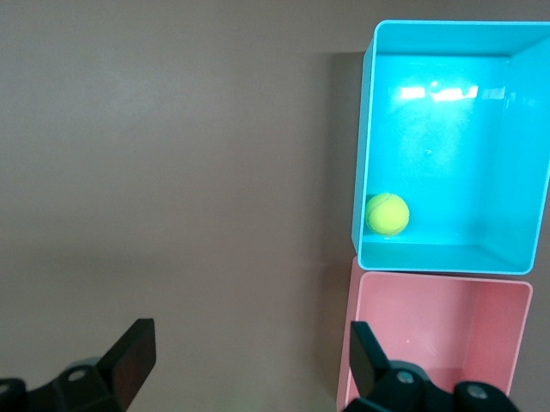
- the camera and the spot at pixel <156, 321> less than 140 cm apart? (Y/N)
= Y
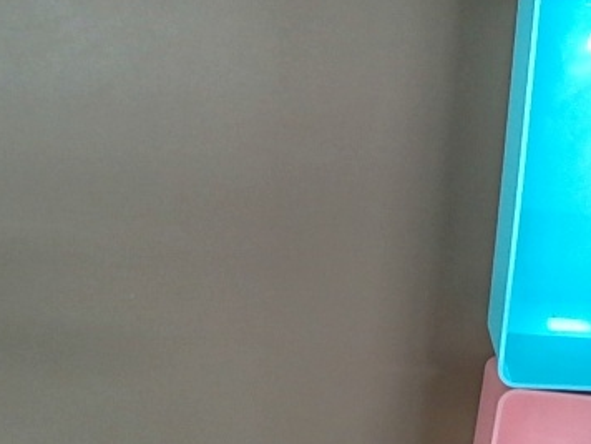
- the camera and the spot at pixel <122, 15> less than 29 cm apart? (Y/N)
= N
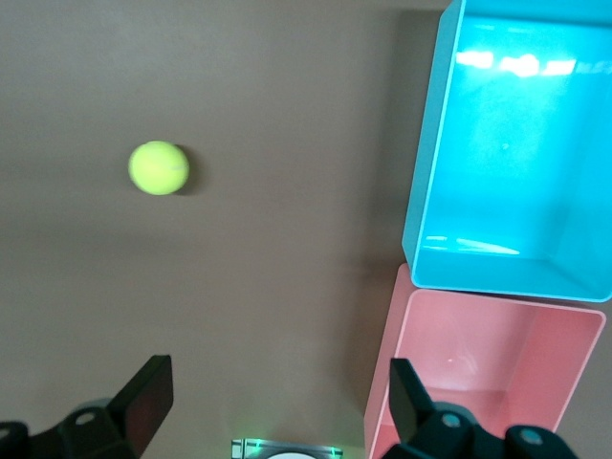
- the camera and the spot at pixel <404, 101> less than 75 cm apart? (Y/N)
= Y
